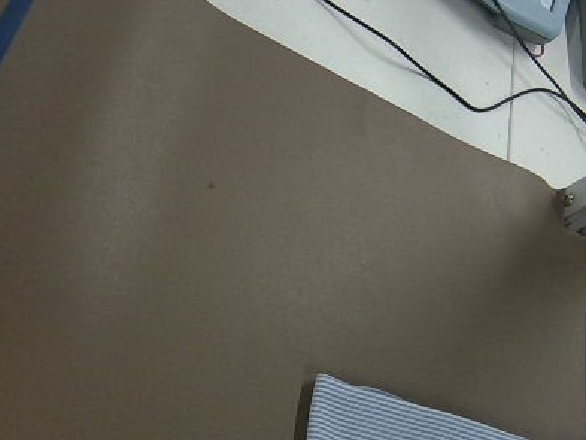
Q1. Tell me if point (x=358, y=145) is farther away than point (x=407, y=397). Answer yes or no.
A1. Yes.

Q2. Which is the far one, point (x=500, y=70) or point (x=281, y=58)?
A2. point (x=500, y=70)

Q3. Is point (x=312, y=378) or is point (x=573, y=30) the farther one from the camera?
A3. point (x=573, y=30)

